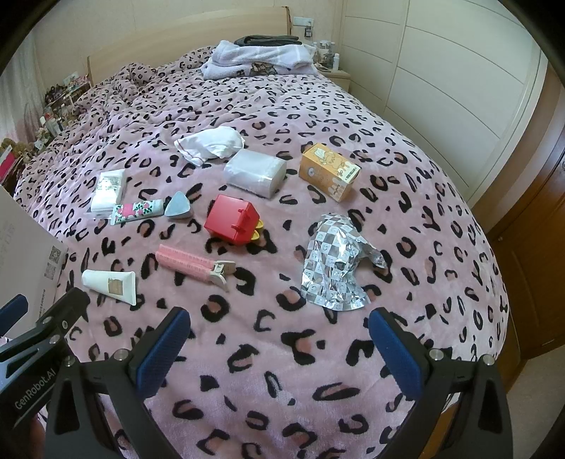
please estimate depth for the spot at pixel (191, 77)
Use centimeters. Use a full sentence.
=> The depth of the spot at pixel (191, 77) is 72.1 cm.
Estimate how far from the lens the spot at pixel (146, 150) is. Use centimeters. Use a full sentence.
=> The spot at pixel (146, 150) has a depth from the camera of 38.3 cm.
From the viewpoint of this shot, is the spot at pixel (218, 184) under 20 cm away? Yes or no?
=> no
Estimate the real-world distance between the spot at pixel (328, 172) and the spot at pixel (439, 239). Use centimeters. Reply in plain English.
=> Straight-line distance, the spot at pixel (328, 172) to the spot at pixel (439, 239): 22.6 cm.
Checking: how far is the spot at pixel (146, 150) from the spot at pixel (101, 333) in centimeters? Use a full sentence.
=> From the spot at pixel (146, 150) to the spot at pixel (101, 333) it is 37.6 cm.
